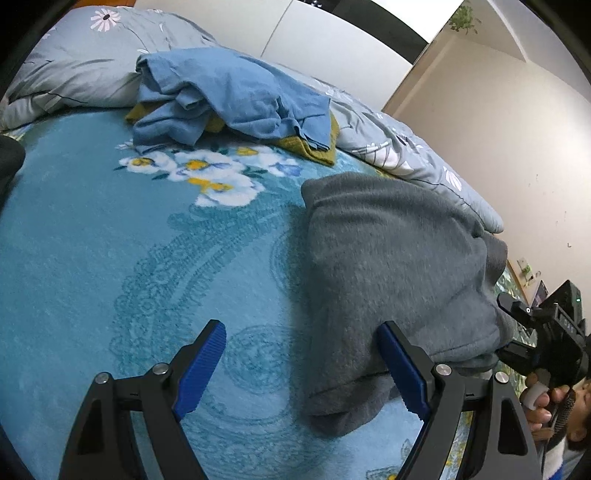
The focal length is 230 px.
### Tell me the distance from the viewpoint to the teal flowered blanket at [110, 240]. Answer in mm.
127

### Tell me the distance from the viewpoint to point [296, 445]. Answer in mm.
100

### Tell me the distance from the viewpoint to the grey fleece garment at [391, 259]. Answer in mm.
138

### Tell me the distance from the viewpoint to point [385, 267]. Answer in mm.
134

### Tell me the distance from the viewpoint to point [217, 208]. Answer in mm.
191

